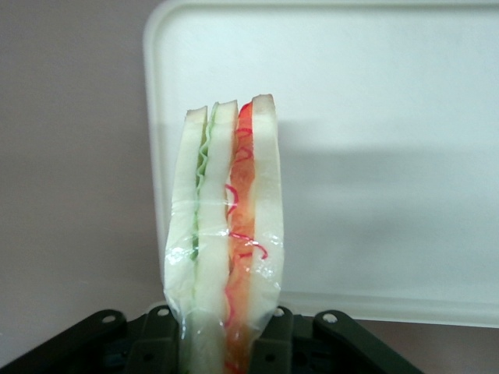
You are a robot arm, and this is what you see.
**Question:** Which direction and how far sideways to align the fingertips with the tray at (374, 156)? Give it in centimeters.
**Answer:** Best guess: 11.5 centimeters to the right.

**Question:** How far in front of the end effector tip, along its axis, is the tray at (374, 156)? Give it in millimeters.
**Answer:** Around 99 millimeters to go.

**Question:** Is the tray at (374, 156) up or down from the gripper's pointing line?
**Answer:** It's up in the gripper's frame.

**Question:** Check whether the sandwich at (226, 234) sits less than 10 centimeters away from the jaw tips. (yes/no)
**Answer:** Yes

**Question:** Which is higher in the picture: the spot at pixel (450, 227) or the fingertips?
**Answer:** The spot at pixel (450, 227) is higher in the picture.

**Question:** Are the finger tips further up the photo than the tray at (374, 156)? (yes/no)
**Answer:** No.

